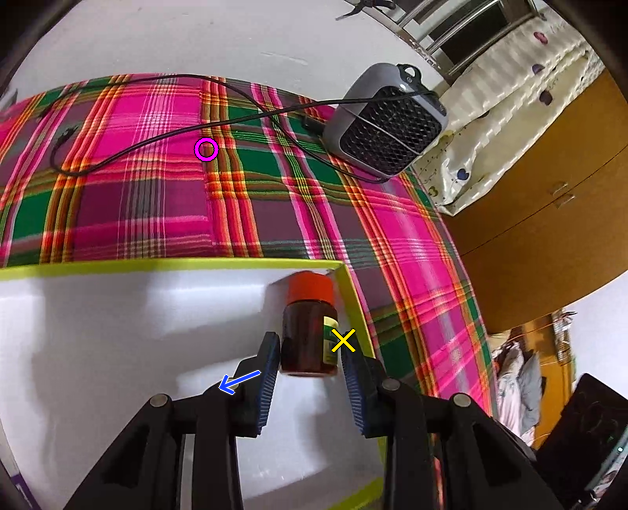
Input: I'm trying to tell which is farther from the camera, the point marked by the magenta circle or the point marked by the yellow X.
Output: point marked by the magenta circle
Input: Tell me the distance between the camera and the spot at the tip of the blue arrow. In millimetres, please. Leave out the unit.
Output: 77
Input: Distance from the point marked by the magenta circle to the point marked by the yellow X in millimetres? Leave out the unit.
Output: 183
